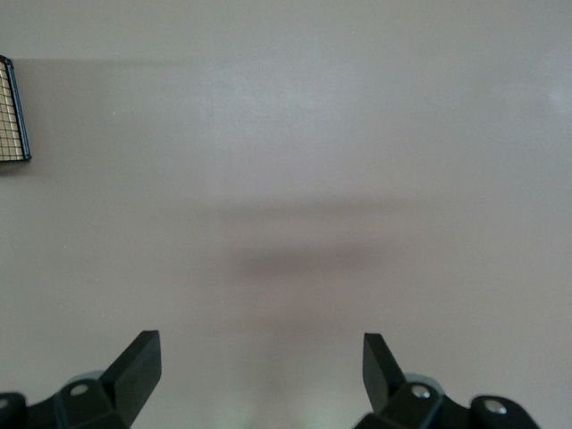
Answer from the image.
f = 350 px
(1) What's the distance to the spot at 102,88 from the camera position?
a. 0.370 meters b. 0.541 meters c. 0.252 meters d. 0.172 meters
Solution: b.
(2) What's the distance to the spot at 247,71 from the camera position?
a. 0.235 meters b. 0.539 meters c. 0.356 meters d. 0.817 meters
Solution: b.
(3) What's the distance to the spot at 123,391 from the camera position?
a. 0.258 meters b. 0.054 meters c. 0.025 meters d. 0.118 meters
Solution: d.
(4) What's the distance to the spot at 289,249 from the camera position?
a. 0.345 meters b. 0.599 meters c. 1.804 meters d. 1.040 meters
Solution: b.
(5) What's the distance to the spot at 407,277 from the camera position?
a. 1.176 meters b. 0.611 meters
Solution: b.
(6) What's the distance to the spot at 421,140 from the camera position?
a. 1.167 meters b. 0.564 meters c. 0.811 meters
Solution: b.
